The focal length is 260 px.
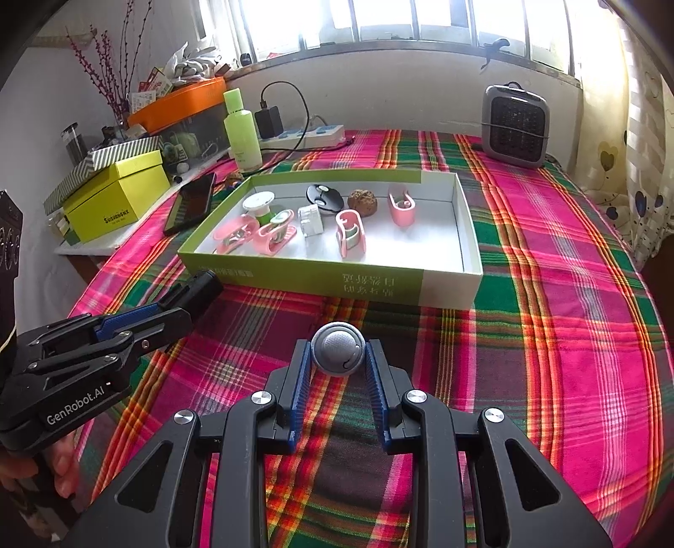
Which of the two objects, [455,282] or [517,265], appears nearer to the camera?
[455,282]

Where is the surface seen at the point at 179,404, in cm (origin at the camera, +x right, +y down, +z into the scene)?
(-10.8, 8.4, 14.1)

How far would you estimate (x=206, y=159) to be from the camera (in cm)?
55.7

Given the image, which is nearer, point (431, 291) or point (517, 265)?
point (431, 291)

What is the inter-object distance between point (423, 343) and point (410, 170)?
0.176 metres

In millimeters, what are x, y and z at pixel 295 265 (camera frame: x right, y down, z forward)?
(-26, -11, 170)

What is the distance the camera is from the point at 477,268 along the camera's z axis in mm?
146

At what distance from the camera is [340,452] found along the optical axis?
0.115 m

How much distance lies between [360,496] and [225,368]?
118mm

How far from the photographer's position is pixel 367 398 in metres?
0.135

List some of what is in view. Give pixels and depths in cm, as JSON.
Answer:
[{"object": "box", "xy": [319, 278], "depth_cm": 17.3}]

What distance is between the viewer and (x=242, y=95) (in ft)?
1.796

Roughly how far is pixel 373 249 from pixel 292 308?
8.3 cm

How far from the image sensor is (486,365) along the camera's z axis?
13.3 centimetres

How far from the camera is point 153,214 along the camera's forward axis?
0.377 meters

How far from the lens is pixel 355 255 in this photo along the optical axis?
0.212m

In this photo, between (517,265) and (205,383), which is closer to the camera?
(205,383)

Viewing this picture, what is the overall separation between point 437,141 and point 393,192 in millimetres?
257
